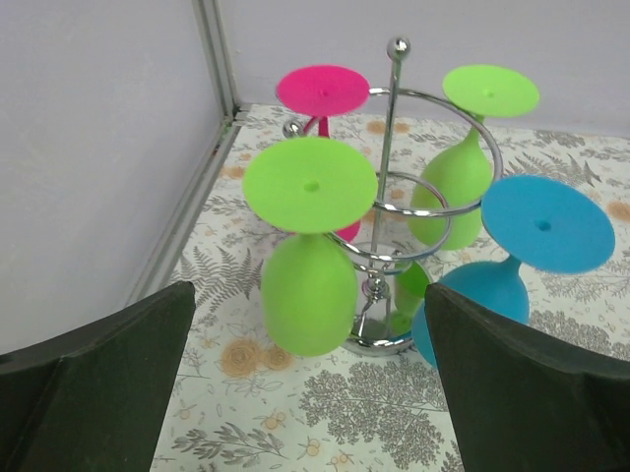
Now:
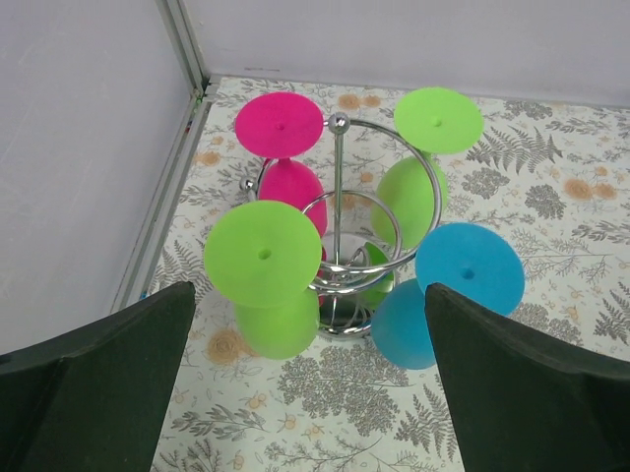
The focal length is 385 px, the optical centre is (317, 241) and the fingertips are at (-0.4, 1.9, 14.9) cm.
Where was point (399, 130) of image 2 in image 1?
[448, 96]
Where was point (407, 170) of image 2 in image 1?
[452, 156]
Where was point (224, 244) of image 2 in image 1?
[265, 176]
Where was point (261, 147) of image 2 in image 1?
[305, 108]
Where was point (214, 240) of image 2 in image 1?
[253, 172]
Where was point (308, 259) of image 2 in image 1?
[362, 190]
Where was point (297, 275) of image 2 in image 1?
[348, 206]
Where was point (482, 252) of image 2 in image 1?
[561, 203]
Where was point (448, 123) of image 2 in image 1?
[501, 95]
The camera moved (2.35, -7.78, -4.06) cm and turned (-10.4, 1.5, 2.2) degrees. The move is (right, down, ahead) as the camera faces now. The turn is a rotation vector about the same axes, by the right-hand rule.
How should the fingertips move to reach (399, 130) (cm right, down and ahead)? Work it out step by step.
Match in image 1: (448, 96)
Lens distortion: small
Without the rotation = (448, 96) rotated by (10.4, -1.5, -2.2) degrees = (441, 6)
Shift in y = 6 - 130 = -124 px
Pixels from centre = 6 - 241 = -235 px
Depth = (focal length * move down - pixels from centre * move ahead) / shift = (385 * (-7.78) - (-235) * (-4.06)) / (-124) = (-2995.3 - 954.1) / (-124) = -3949.4 / (-124) = 31.9 cm
Right of the camera = (x - centre x) * depth / focal length = (399 - 317) * 31.9 / 385 = 6.8 cm
Down from the camera = (y - centre y) * depth / focal length = (130 - 241) * 31.9 / 385 = -9.2 cm
From the fingertips = (right, down, depth) - fingertips = (6.8, -9.2, 31.9) - (-0.4, 1.9, 14.9) = (7.2, -11.1, 17.0) cm
Between the fingers? no
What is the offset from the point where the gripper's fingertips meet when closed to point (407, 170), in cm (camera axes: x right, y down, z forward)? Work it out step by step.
Match in image 1: (452, 156)
Lens distortion: small
Without the rotation = (452, 156) rotated by (10.4, -1.5, -2.2) degrees = (444, 75)
Shift in y = 75 - 170 = -95 px
Pixels from centre = 75 - 241 = -166 px
Depth = (focal length * move down - pixels from centre * move ahead) / shift = (385 * (-7.78) - (-166) * (-4.06)) / (-95) = (-2995.3 - 673.96) / (-95) = -3669.26 / (-95) = 38.6 cm
Right of the camera = (x - centre x) * depth / focal length = (407 - 317) * 38.6 / 385 = 9.0 cm
Down from the camera = (y - centre y) * depth / focal length = (170 - 241) * 38.6 / 385 = -7.1 cm
From the fingertips = (right, down, depth) - fingertips = (9.0, -7.1, 38.6) - (-0.4, 1.9, 14.9) = (9.4, -9.0, 23.7) cm
Between the fingers? no
